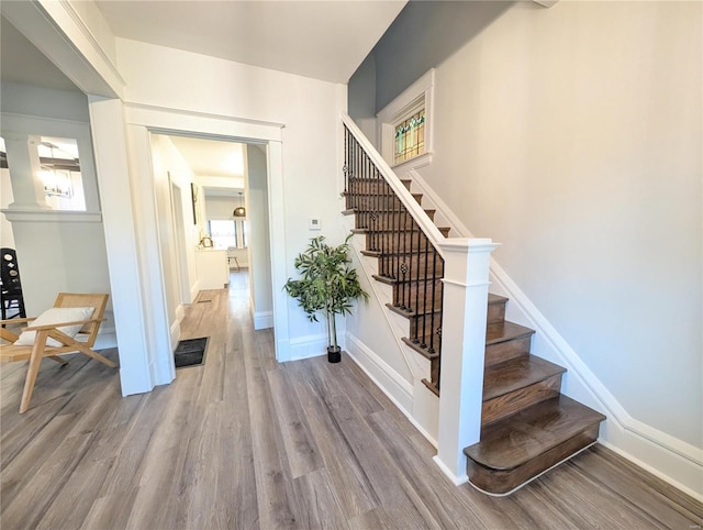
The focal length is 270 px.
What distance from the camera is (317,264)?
8.32ft

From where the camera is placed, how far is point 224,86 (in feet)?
7.38

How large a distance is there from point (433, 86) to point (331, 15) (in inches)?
55.4

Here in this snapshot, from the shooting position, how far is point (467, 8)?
2.44 meters

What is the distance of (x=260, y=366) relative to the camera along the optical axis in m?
2.60

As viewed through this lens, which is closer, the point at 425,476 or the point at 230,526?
the point at 230,526

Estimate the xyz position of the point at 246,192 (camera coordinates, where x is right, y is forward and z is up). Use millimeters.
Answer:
(-1430, 3719, 981)

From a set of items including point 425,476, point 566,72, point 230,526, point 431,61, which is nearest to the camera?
point 230,526

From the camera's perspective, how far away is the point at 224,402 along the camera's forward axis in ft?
6.71

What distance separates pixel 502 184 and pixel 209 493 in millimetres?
2728

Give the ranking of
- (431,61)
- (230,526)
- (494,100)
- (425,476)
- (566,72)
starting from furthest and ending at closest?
(431,61)
(494,100)
(566,72)
(425,476)
(230,526)

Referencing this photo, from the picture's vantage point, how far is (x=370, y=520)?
1194 mm

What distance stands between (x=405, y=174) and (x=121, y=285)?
10.1 ft

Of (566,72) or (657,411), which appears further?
(566,72)

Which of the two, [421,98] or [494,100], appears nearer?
[494,100]

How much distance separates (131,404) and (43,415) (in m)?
0.52

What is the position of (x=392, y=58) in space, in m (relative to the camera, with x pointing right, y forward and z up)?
(0.54, 3.59, 2.71)

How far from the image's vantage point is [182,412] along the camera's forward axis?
75.9 inches

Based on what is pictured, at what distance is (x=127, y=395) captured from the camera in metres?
2.11

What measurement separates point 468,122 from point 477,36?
0.69m

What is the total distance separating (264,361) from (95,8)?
9.17 feet

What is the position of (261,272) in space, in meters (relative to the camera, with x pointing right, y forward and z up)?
(-1.19, 3.63, -0.10)

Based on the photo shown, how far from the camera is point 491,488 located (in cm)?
131
